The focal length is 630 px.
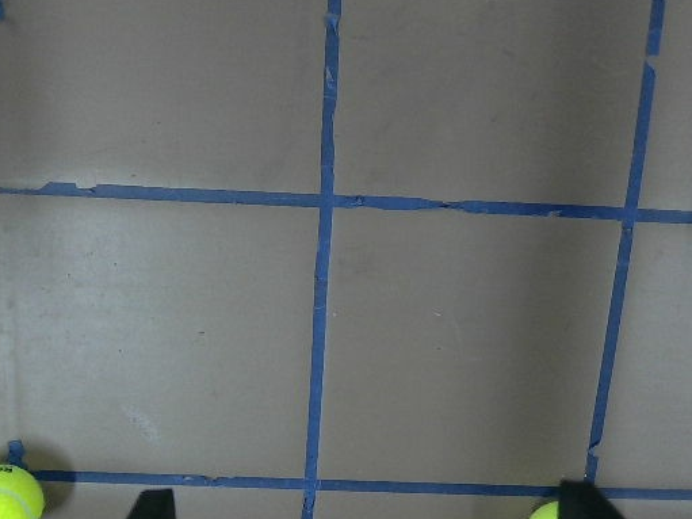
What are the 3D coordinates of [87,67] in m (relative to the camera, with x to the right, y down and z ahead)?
(-0.189, -0.141, 0.452)

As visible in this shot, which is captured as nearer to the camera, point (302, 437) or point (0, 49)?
point (0, 49)

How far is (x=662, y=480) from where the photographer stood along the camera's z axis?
1.785ft

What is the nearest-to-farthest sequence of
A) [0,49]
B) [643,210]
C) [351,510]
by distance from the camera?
1. [0,49]
2. [643,210]
3. [351,510]

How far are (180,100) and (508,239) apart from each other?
27.1 cm

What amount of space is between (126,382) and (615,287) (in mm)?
400

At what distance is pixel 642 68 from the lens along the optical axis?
18.82 inches

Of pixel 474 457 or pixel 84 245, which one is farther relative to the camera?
pixel 474 457

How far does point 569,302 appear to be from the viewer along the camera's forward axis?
50.9 cm

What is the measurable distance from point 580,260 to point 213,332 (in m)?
0.30

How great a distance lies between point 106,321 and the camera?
488 millimetres

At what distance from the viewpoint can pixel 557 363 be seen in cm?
51.8

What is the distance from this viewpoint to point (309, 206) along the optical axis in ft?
1.58

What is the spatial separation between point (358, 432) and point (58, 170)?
12.37 inches

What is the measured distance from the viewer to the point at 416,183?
0.48 metres

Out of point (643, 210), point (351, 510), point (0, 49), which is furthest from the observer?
point (351, 510)

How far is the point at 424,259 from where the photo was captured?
495 millimetres

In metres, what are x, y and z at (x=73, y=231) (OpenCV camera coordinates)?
(-0.209, -0.022, 0.473)

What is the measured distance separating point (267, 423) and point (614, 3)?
1.368 feet

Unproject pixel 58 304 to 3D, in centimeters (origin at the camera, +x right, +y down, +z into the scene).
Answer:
(-22.5, 3.5, 48.3)

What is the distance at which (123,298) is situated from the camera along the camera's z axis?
48.5cm

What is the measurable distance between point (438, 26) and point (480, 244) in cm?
16.6

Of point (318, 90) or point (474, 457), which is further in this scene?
point (474, 457)
